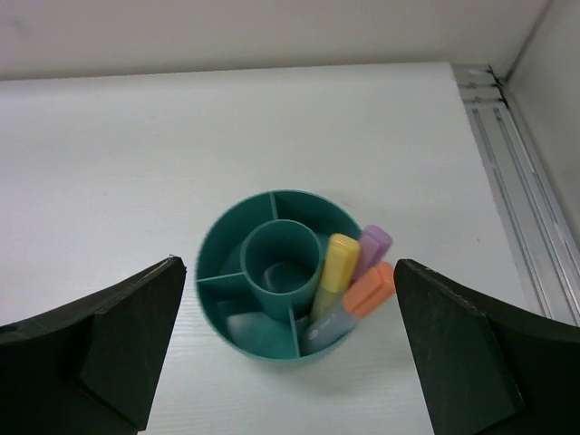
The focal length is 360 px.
Input: L/R offset to the purple marker at (375, 242) from the tips?
A. 6 centimeters left B. 6 centimeters right
Output: B
Input: L/R offset to the yellow marker at (343, 251) from the tips?
A. 4 centimeters right B. 4 centimeters left
Output: A
Input: What is the forward (approach-axis) distance from the jaw tips to the purple marker at (375, 242)?
A. 5 centimeters B. 8 centimeters C. 3 centimeters
Output: B
Input: left or right of the jaws: the teal container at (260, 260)
A. left B. right
Output: A
Input: What is the remaining forward travel for the fingers to reach the yellow marker at (343, 251)?
A. 13 centimeters B. 7 centimeters
Output: B
Input: Along the approach direction, how far is the teal container past the fingertips?
A. 10 centimeters B. 15 centimeters
Output: A
